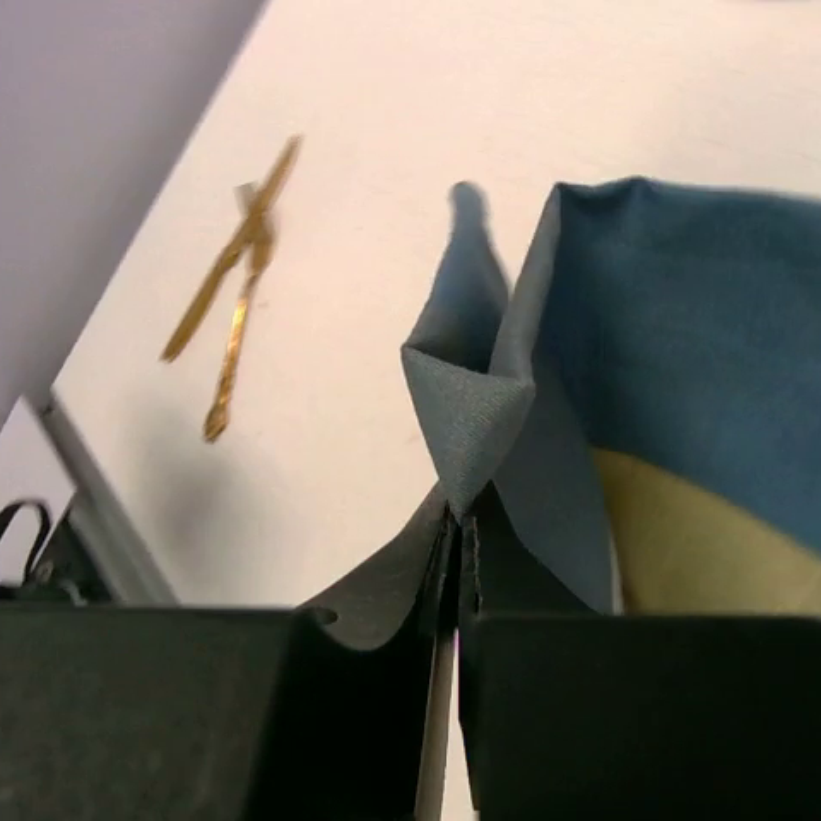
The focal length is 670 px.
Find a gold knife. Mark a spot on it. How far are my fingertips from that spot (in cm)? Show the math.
Where the fingertips would meet: pixel (466, 495), depth ~ 14.9 cm
Gold knife: pixel (230, 255), depth ~ 55.8 cm
Ahead = object depth - fingertip depth = 55.8 - 14.9 = 40.9 cm
Right of the fingertips ~ -21.5 cm
Down from the fingertips ~ -15.5 cm
Distance = sqrt(ahead**2 + right**2 + down**2) = sqrt(40.9**2 + (-21.5)**2 + (-15.5)**2) = 48.7 cm
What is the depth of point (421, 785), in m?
0.073
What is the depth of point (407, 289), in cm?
43.3
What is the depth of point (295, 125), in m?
0.559
